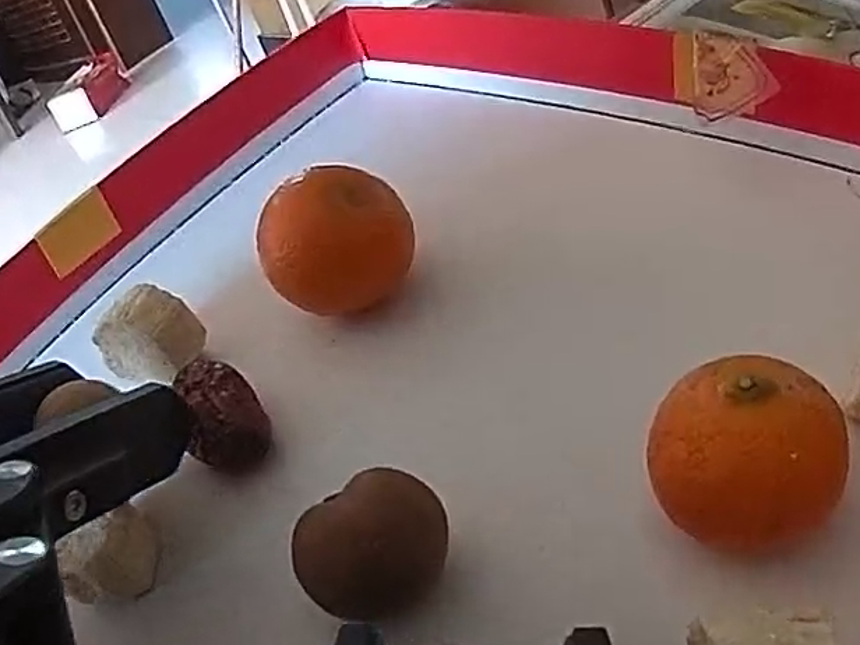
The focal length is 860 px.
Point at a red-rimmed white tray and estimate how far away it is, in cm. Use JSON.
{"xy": [609, 238], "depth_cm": 19.9}
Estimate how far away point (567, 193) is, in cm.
21.4
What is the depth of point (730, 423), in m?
0.123
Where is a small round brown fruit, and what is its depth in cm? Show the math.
Position in the image: (369, 546)
Edge pixels: (308, 594), (439, 500)
Size in the image = sqrt((439 - 308)**2 + (594 - 500)**2) = 161 px
Actual size ~ 2.6 cm
Distance from the camera = focal length * actual size / size in the image = 860 * 2.6 / 161 = 13.9 cm
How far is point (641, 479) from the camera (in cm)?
15.1
